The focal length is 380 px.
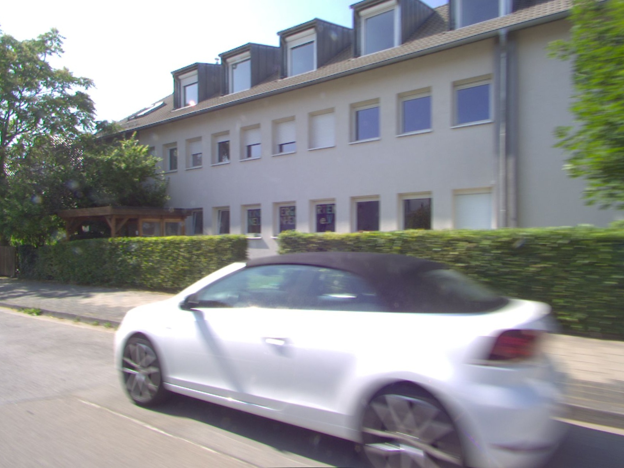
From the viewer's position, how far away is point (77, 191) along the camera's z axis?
1518 centimetres

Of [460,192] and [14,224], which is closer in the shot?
[460,192]

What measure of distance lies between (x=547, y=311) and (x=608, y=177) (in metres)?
2.71

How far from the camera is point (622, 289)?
5140mm

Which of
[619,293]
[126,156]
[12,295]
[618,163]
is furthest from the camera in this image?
[126,156]

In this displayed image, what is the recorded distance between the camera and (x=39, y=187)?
14278 millimetres

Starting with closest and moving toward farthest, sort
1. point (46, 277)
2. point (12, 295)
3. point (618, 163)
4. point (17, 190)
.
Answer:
point (618, 163)
point (12, 295)
point (17, 190)
point (46, 277)

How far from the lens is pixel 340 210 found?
1311 centimetres

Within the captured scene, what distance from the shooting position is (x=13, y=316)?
813 cm

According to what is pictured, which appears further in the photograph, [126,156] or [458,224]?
[126,156]

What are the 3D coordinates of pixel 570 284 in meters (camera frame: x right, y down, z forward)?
(3.64, 0.68, 5.40)

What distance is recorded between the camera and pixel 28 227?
13.4 metres

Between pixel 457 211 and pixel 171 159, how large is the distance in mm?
13480

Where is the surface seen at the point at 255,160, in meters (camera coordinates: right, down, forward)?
(-2.23, -2.78, 15.14)

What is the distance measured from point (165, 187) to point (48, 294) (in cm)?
783

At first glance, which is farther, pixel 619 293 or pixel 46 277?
pixel 46 277

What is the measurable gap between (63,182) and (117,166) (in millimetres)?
2308

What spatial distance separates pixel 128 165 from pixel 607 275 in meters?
14.9

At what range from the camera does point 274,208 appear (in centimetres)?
1480

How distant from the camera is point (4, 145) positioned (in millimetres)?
17611

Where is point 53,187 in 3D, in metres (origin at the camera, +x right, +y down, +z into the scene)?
(-9.76, -1.70, 14.44)

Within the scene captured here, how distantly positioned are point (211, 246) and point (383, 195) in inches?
226

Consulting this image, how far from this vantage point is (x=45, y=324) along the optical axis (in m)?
7.22
